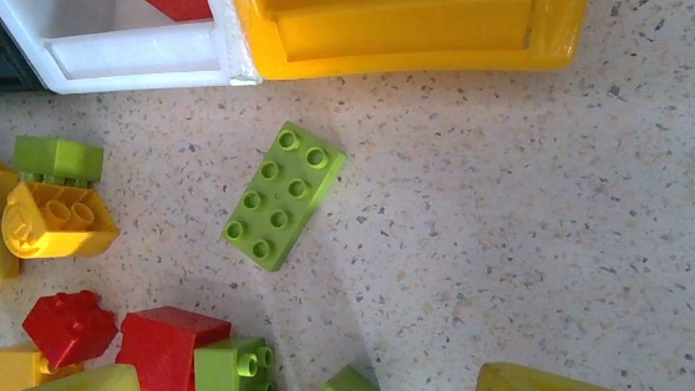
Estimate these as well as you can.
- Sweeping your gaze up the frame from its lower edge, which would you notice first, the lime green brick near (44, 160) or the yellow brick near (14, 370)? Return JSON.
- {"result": "the yellow brick"}
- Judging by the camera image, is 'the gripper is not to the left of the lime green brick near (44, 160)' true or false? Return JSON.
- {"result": "true"}
